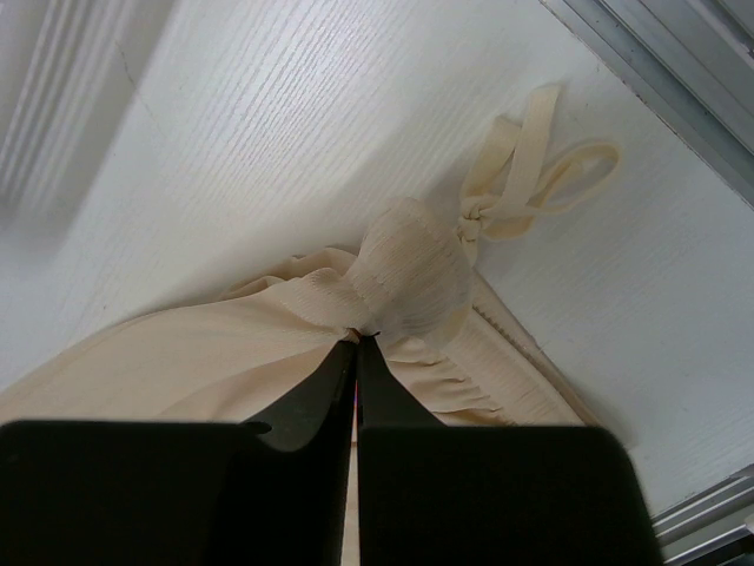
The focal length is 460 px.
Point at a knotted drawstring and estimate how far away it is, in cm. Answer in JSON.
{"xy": [496, 217], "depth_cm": 23.4}
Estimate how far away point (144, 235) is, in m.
0.271
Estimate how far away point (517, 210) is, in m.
0.232
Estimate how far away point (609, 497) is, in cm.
3.0
